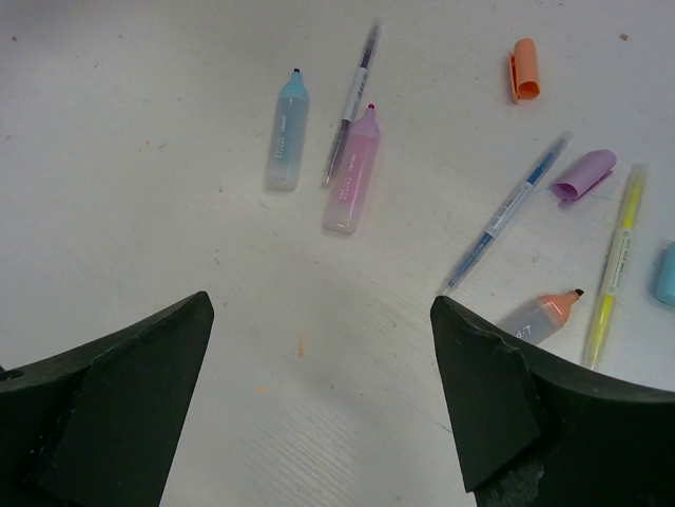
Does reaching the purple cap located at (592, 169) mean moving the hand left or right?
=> Horizontally, the purple cap located at (592, 169) is offset from the gripper to the right.
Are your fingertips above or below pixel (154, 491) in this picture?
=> The fingertips appear above pixel (154, 491) in the picture.
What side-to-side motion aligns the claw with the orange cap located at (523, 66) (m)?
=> Seen from the wrist camera, the orange cap located at (523, 66) is offset from the fingertips by 0.142 meters to the right.
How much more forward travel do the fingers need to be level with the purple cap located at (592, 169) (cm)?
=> Depth-wise, along the approach, the purple cap located at (592, 169) lies in front of the fingers by 14.0 centimeters.
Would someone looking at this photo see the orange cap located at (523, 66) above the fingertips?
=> Yes.
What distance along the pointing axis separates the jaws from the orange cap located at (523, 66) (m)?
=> Only counting the approach direction, the orange cap located at (523, 66) is forward of the fingertip plane by 0.220 meters.
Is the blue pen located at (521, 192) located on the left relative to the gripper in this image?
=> no
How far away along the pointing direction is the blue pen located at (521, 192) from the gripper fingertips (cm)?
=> For the fingertips to be even with the blue pen located at (521, 192), the arm must advance 14.1 centimeters.
